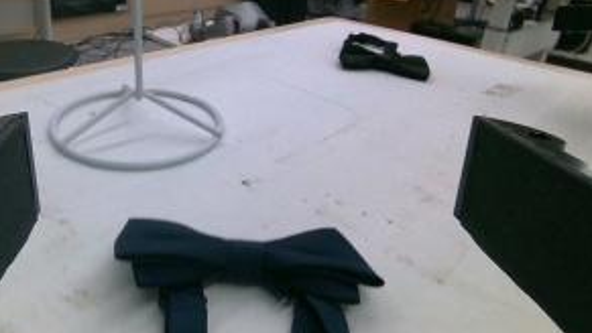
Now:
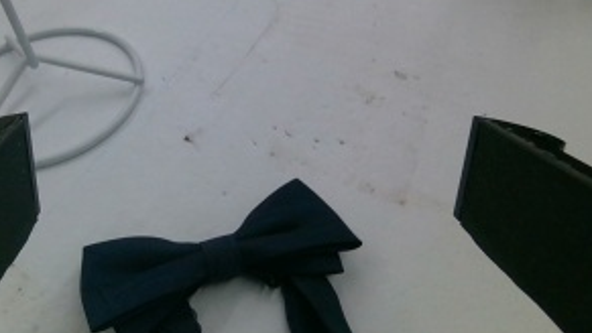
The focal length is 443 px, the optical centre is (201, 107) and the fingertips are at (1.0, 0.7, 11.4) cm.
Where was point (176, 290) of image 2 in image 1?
[197, 257]
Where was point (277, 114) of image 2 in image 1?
[333, 187]
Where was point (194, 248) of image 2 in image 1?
[223, 241]
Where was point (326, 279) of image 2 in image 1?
[341, 308]
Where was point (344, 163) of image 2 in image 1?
[387, 236]
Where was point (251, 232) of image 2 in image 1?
[278, 245]
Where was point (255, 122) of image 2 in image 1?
[310, 187]
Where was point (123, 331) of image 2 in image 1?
[139, 272]
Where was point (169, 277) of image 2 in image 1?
[194, 248]
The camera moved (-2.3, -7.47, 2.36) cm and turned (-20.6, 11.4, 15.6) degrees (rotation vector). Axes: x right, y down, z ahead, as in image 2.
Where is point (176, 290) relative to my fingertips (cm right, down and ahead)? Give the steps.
Same point in image 1: (197, 257)
Lens distortion: small
Without the rotation = (197, 257) rotated by (20.6, -11.4, -15.6) degrees = (128, 102)
Parallax in y = 102 - 290 = -188 px
Pixels from centre = 102 - 107 = -5 px
Depth = (focal length * move down - pixels from centre * move ahead) / parallax = (443 * (-7.47) - (-5) * 2.36) / (-188) = (-3309.21 - (-11.8)) / (-188) = -3297.41 / (-188) = 17.5 cm
Right of the camera = (x - centre x) * depth / focal length = (176 - 201) * 17.5 / 443 = -1.0 cm
Down from the camera = (y - centre y) * depth / focal length = (290 - 107) * 17.5 / 443 = 7.2 cm
From the fingertips = (right, down, depth) - fingertips = (-1.0, 7.2, 17.5) - (1.0, 0.7, 11.4) = (-2.0, 6.5, 6.1) cm
Between the fingers? no
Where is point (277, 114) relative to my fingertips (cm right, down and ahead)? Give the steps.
Same point in image 1: (333, 187)
Lens distortion: small
Without the rotation = (333, 187) rotated by (20.6, -11.4, -15.6) degrees = (237, 2)
Parallax in y = 2 - 114 = -112 px
Pixels from centre = 2 - 107 = -105 px
Depth = (focal length * move down - pixels from centre * move ahead) / parallax = (443 * (-7.47) - (-105) * 2.36) / (-112) = (-3309.21 - (-247.8)) / (-112) = -3061.41 / (-112) = 27.3 cm
Right of the camera = (x - centre x) * depth / focal length = (277 - 201) * 27.3 / 443 = 4.7 cm
Down from the camera = (y - centre y) * depth / focal length = (114 - 107) * 27.3 / 443 = 0.4 cm
From the fingertips = (right, down, depth) - fingertips = (4.7, 0.4, 27.3) - (1.0, 0.7, 11.4) = (3.7, -0.3, 15.9) cm
Between the fingers? no
